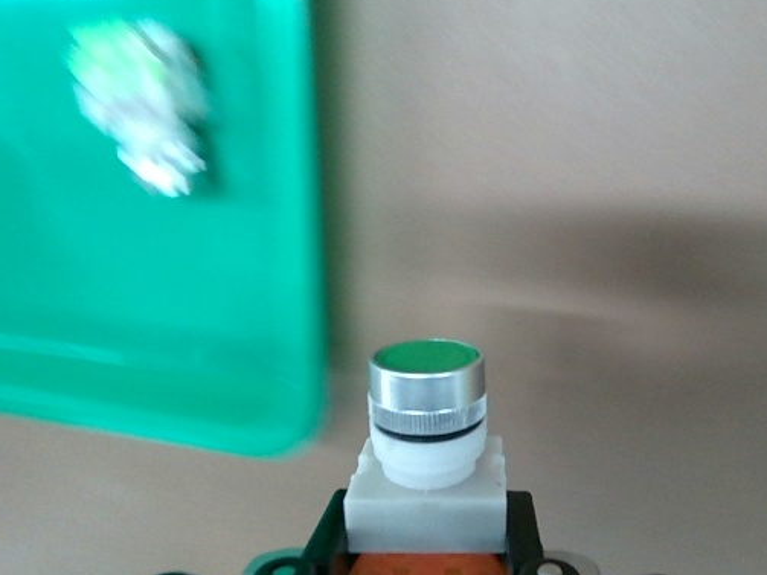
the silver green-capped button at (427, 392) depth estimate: 13.2 centimetres
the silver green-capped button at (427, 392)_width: 2.7 centimetres
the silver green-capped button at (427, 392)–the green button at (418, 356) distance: 1.4 centimetres
